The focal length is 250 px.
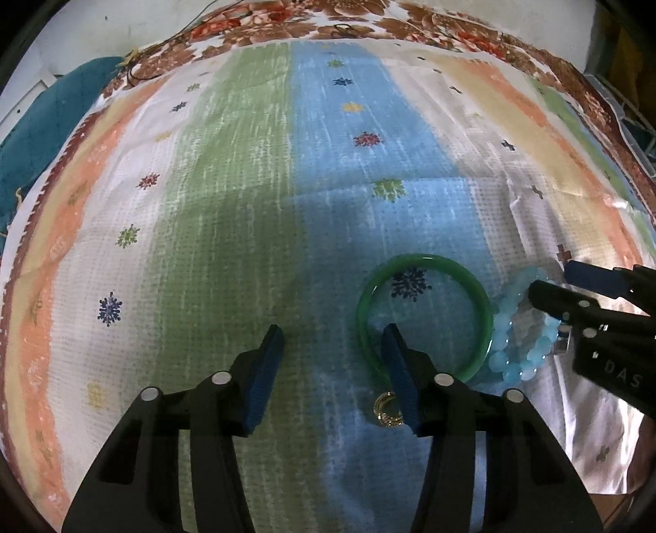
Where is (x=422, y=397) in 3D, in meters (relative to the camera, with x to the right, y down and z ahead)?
(0.028, 0.039, 0.067)

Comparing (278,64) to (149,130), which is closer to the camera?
(149,130)

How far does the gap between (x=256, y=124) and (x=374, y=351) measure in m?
0.199

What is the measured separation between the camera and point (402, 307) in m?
0.122

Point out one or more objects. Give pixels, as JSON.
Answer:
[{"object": "green bangle", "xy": [424, 316]}]

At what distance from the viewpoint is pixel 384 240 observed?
0.136 meters

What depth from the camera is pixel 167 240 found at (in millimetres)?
138

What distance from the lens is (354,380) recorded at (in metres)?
0.108

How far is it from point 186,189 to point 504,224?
0.737 feet

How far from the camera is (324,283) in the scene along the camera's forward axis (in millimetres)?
127

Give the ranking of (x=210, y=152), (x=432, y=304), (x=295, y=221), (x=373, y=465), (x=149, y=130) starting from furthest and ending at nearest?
(x=149, y=130)
(x=210, y=152)
(x=295, y=221)
(x=432, y=304)
(x=373, y=465)

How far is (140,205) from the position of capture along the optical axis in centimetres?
15.1

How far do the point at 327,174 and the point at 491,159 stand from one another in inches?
5.48

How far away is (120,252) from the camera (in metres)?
0.133

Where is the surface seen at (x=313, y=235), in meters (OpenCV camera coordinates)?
(-0.010, -0.019, 0.138)

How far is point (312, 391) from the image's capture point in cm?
10.5

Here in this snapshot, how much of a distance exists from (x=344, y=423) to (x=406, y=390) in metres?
0.040

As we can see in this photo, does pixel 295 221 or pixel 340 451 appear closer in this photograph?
pixel 340 451
